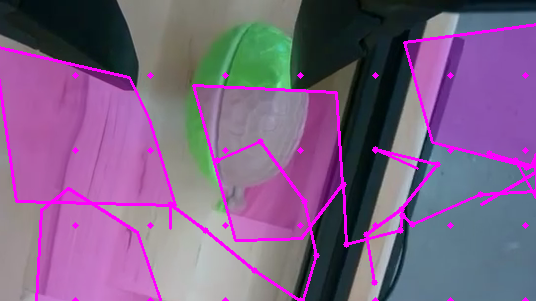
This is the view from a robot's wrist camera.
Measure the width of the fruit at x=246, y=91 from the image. 4.9 cm
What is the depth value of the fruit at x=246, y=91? 11.7 cm
